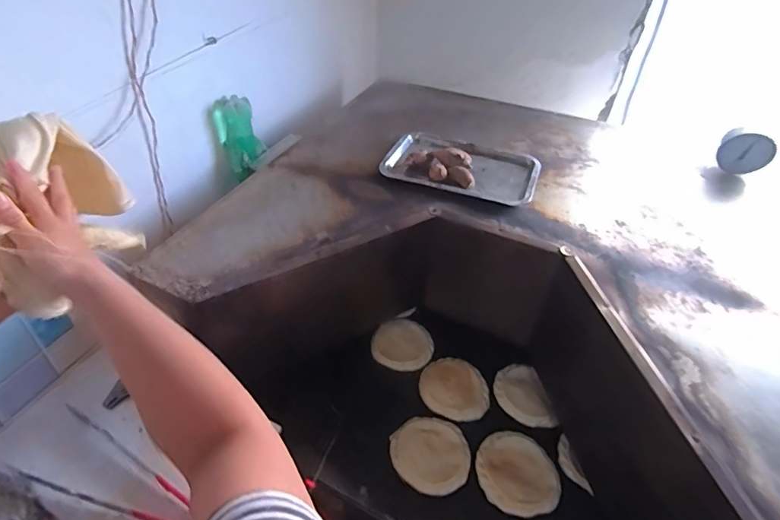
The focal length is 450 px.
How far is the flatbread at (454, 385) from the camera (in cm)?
88.7
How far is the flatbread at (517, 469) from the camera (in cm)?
76.7
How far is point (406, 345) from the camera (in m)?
0.96
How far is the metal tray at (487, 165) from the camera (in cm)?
95.2
